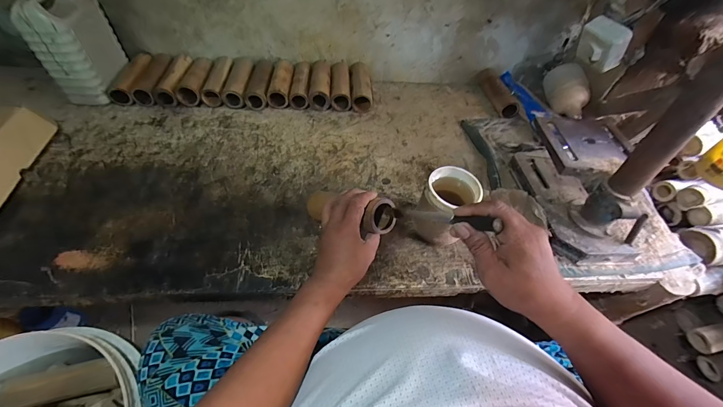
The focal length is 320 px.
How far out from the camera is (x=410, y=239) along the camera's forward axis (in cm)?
62.5

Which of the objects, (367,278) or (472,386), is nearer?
(472,386)

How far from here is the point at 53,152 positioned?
2.343ft

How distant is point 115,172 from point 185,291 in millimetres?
353

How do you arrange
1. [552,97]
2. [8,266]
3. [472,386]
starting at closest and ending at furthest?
[472,386] < [8,266] < [552,97]

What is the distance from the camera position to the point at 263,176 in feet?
2.310

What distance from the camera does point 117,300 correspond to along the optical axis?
0.544m

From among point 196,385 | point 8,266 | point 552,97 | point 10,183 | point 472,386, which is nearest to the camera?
point 472,386

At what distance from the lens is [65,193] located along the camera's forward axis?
25.72 inches

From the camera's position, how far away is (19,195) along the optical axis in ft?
2.088

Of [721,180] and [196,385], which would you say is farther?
[721,180]

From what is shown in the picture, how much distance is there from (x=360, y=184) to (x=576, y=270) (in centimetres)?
44.4

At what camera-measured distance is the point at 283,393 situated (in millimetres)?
334

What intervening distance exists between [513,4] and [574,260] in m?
0.694

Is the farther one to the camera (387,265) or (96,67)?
(96,67)

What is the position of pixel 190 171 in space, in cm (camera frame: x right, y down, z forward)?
(-37.8, -7.2, 70.5)

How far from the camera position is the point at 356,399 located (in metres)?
0.294

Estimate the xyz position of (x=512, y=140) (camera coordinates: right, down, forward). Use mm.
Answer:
(388, -161, 818)

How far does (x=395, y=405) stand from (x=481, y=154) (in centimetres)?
66.0

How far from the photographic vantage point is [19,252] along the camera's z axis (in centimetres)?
56.7

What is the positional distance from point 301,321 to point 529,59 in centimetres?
100.7

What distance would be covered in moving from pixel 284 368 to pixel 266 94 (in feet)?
2.248

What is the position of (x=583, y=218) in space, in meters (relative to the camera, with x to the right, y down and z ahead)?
(0.418, 0.029, 0.600)
